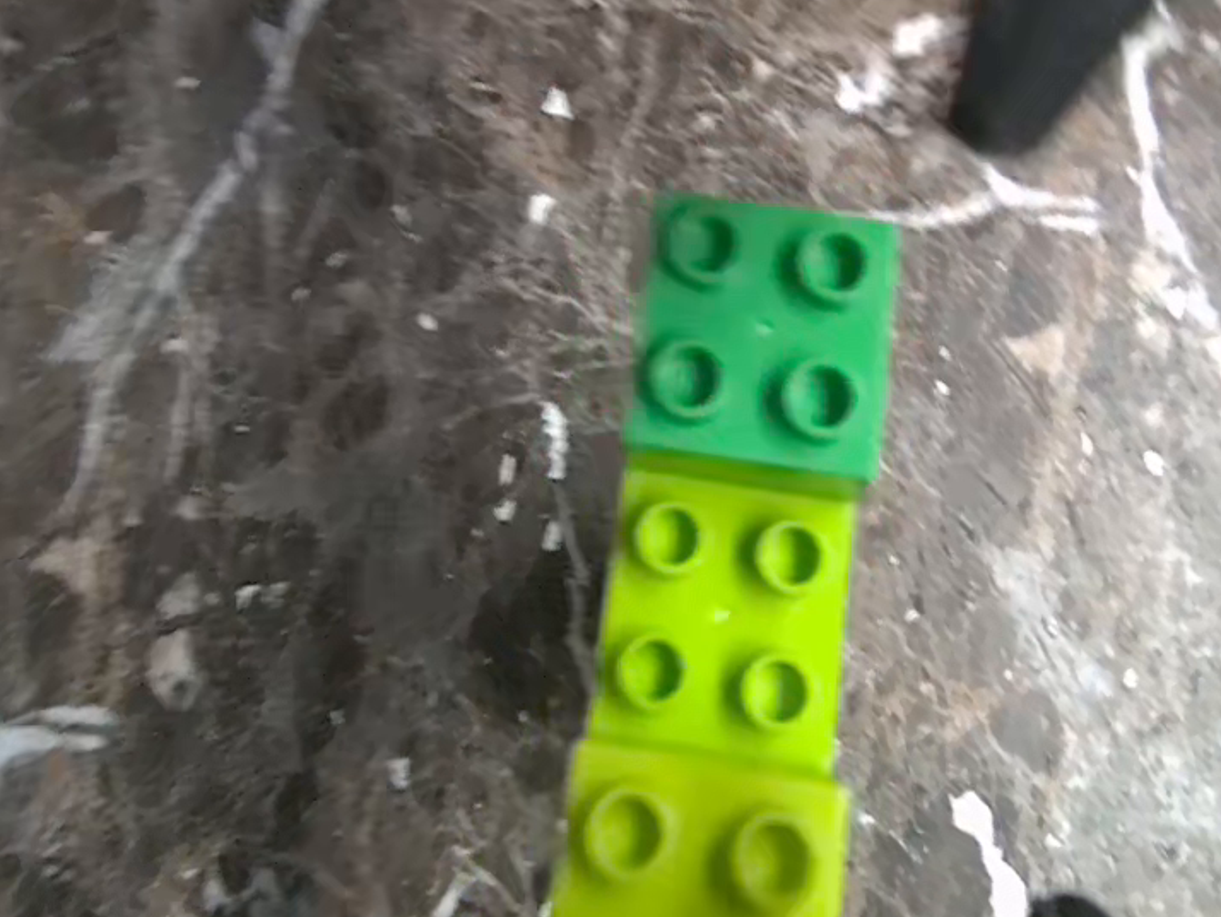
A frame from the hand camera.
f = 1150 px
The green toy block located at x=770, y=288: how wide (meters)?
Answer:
0.030 meters
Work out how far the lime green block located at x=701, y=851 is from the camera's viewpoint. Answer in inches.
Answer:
4.9 inches
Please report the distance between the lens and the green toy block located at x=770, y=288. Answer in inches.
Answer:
5.7 inches
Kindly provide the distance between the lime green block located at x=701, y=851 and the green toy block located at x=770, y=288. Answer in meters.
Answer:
0.061 meters
